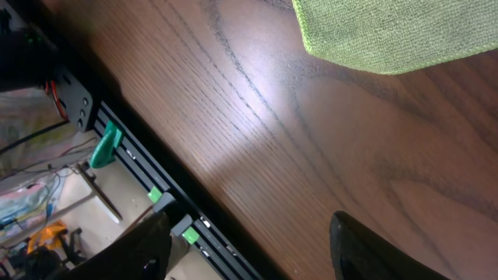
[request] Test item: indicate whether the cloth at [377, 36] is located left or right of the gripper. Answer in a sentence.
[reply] To center on the cloth at [377, 36], the arm must translate right.
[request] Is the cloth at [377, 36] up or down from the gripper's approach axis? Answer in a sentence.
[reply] To aim directly at the cloth at [377, 36], the end effector must shift, in its own frame, up.
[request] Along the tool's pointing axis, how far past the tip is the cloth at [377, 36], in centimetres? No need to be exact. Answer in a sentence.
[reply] In the pointing direction, the distance still to close between the jaws and the cloth at [377, 36] is 9 centimetres.
